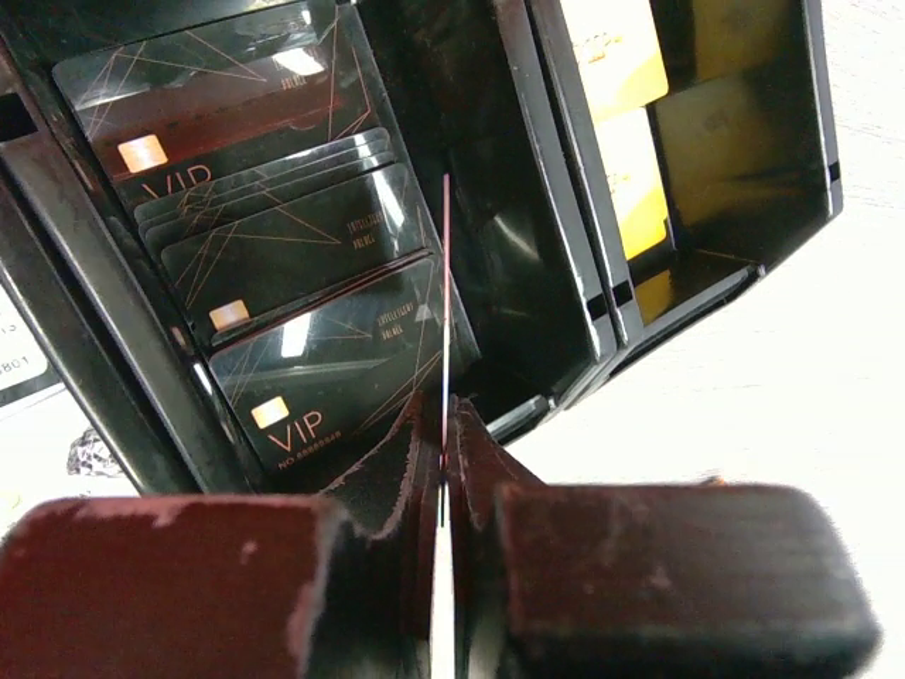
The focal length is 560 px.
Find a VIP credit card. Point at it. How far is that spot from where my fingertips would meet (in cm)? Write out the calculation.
Where the fingertips would meet: at (441, 410), depth ≈ 14.9 cm
VIP credit card: at (208, 102), depth ≈ 16.9 cm
Ahead = object depth − fingertip depth = 16.9 − 14.9 = 2.0 cm
Right of the fingertips ≈ -7.2 cm
Down from the fingertips ≈ -9.2 cm
Total distance = √(ahead² + right² + down²) = √(2.0² + (-7.2)² + (-9.2)²) = 11.9 cm
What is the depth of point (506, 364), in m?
0.22
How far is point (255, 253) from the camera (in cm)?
17.9
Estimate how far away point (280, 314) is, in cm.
18.6
